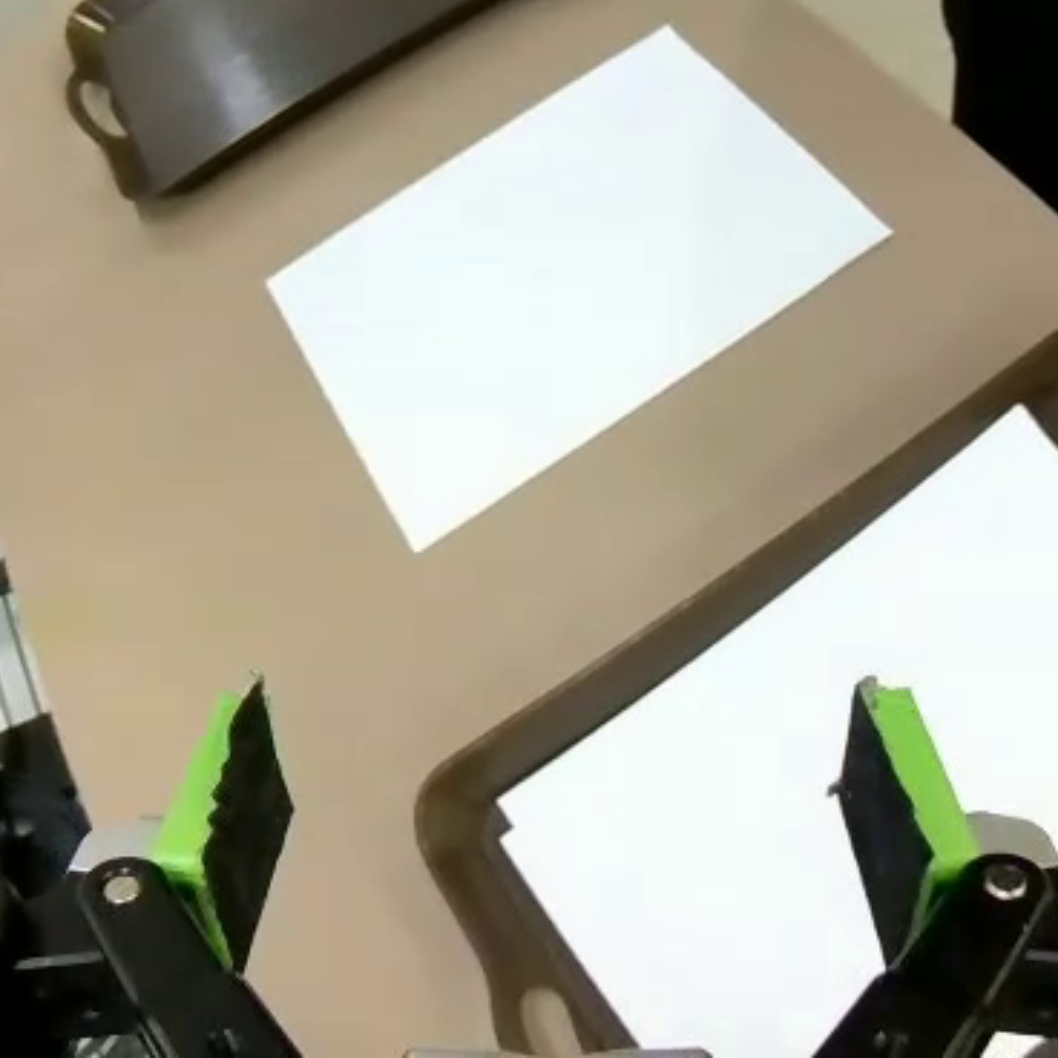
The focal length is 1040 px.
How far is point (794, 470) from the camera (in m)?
0.477
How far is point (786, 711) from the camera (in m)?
0.423
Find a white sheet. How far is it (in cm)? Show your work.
Pixel: (536, 288)
Edges: (341, 417), (778, 129)
Span in the image = sqrt((778 - 341)^2 + (417 - 129)^2) = 523 px
Real span ≈ 29.3 cm
Depth = focal length * real span / span in the image = 1040 * 29.3 / 523 = 58.3 cm
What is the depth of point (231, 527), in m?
0.535
